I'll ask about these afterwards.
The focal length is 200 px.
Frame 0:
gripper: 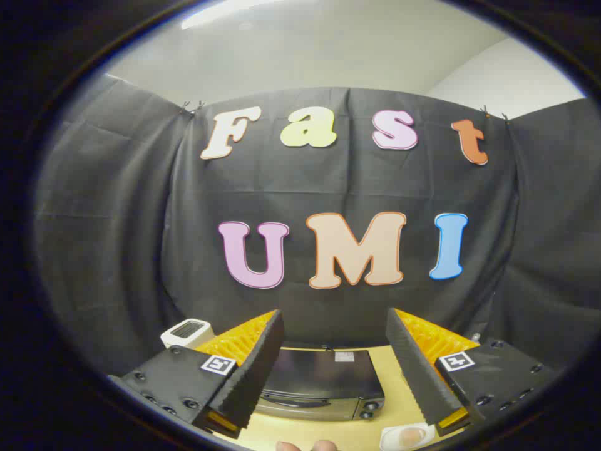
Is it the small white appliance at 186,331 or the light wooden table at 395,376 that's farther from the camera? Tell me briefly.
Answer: It would be the small white appliance.
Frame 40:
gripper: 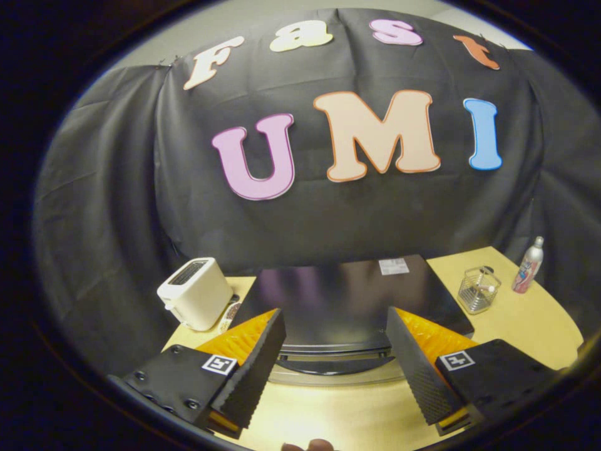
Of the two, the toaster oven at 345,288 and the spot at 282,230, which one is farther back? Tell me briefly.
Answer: It's the spot at 282,230.
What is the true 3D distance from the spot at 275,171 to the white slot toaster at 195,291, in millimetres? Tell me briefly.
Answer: Approximately 440 mm.
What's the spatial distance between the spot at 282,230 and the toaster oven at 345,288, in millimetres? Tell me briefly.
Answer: About 416 mm apart.
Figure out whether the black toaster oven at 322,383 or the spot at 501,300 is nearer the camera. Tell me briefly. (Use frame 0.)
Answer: Looks like the black toaster oven at 322,383.
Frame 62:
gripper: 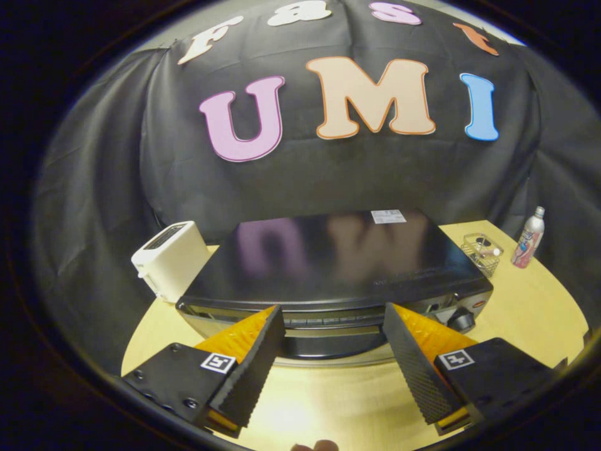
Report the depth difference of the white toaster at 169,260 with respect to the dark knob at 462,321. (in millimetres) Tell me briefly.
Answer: by 253 mm
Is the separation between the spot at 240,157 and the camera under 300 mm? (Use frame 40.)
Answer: Nope.
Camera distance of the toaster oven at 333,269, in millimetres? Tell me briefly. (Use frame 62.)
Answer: Roughly 190 mm from the viewpoint.
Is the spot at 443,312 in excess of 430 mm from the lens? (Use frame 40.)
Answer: Nope.
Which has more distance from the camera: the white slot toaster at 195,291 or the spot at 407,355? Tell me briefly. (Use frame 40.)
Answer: the white slot toaster at 195,291
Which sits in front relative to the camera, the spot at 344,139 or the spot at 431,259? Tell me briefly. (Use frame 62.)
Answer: The nearer one is the spot at 431,259.
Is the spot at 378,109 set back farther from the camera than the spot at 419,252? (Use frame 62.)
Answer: Yep.
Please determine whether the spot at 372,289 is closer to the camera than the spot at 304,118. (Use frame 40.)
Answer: Yep.
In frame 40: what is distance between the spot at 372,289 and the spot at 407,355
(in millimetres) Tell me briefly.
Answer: roughly 197 mm
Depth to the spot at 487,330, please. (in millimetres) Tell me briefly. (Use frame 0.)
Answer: About 572 mm.
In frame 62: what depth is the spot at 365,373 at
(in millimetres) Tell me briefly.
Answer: Estimated at 212 mm.
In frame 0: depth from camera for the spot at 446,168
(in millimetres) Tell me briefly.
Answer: Depth: 676 mm.
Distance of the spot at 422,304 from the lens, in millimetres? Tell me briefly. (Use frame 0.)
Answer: The camera is 647 mm from the spot at 422,304.
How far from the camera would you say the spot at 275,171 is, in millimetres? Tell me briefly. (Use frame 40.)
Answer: I'd estimate 601 mm.
